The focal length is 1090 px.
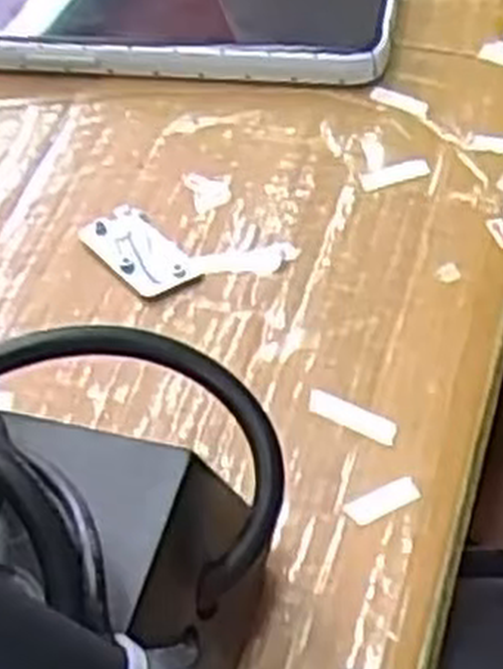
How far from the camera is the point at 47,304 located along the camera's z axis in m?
0.292

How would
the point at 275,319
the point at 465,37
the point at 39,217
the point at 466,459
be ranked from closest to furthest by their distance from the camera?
the point at 466,459 → the point at 275,319 → the point at 39,217 → the point at 465,37

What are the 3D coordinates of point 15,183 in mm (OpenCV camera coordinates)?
(-69, -44, 324)

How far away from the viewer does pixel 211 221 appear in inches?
11.96

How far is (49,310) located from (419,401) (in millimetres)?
101

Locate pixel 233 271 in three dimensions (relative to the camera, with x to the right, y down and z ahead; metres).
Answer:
(-0.005, -0.017, 0.293)

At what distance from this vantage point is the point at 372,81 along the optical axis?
0.333m

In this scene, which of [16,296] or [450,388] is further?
[16,296]

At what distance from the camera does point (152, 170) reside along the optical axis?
320mm

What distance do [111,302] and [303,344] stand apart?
53mm

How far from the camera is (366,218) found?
30.1 centimetres

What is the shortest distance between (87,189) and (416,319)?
104mm

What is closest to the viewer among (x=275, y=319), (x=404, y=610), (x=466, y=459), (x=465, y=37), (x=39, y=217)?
(x=404, y=610)

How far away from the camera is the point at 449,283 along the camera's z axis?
285 mm

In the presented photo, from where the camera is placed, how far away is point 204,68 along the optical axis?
340 mm

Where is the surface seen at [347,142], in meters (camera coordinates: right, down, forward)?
(0.028, -0.056, 0.318)

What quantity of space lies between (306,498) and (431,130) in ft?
0.413

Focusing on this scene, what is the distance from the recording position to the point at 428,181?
309mm

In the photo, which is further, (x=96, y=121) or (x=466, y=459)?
(x=96, y=121)

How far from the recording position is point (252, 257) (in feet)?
0.966

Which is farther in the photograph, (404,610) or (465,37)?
(465,37)

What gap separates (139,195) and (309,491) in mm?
108
